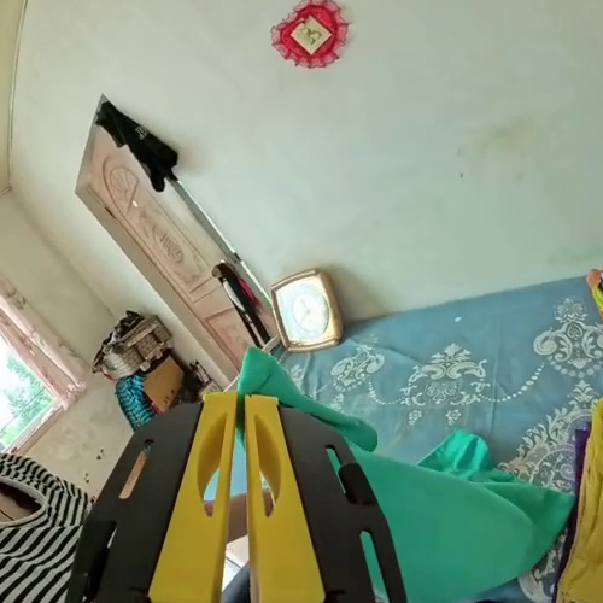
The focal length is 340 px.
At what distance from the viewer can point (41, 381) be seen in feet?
8.091

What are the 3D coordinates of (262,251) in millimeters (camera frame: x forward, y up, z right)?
(1716, 254, -190)

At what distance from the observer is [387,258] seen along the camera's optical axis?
54.22 inches

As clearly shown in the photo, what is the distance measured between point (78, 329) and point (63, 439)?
111.6cm

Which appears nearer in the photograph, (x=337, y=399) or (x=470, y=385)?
(x=470, y=385)

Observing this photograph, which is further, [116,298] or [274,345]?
[116,298]

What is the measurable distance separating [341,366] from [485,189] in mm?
827

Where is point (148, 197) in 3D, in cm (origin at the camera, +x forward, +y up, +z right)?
(192.3, 67.7, -88.2)

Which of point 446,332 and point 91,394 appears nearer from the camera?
point 446,332

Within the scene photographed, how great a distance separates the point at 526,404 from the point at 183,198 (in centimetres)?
173.9

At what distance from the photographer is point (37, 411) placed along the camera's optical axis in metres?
2.463

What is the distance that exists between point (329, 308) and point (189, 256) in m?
1.037

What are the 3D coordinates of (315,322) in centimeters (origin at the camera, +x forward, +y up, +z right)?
(161.1, -9.6, 6.6)

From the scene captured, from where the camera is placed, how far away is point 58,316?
2814 mm

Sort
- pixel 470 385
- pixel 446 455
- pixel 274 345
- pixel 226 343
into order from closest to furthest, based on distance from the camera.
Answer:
pixel 446 455 → pixel 470 385 → pixel 274 345 → pixel 226 343

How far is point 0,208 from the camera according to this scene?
2659 mm

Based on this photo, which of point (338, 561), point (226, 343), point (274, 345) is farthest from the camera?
point (226, 343)

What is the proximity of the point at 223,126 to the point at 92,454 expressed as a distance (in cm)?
302.6

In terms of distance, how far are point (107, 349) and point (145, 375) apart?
1.262ft

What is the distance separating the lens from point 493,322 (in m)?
1.027

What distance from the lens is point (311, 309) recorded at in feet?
5.293

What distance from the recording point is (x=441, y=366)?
986 millimetres

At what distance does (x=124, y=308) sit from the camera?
2948mm
